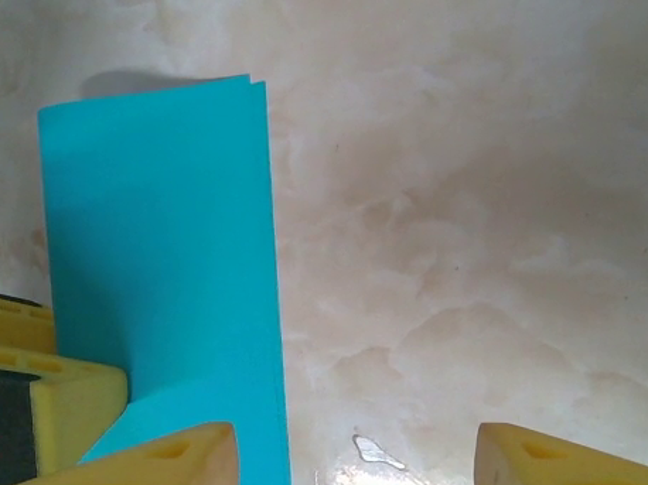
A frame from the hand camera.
[INFO] pixel x=396, y=293 camera depth: 15.2 cm.
[INFO] pixel x=239, y=354 vs the small white chip at x=375, y=451 nearer: The small white chip at x=375, y=451.
[INFO] pixel x=283, y=358 → the paper at x=163, y=235 length: 6.1 cm.
[INFO] the small white chip at x=375, y=451 → pixel x=490, y=27 length: 11.8 cm.
[INFO] greater camera distance (pixel x=491, y=262, pixel x=181, y=308): Pixel x=181, y=308.
[INFO] more distant: pixel x=490, y=27 or the paper at x=163, y=235: The paper at x=163, y=235.
[INFO] pixel x=426, y=390 camera range: 14.8 cm.
[INFO] range to pixel x=283, y=358: 17.5 cm.
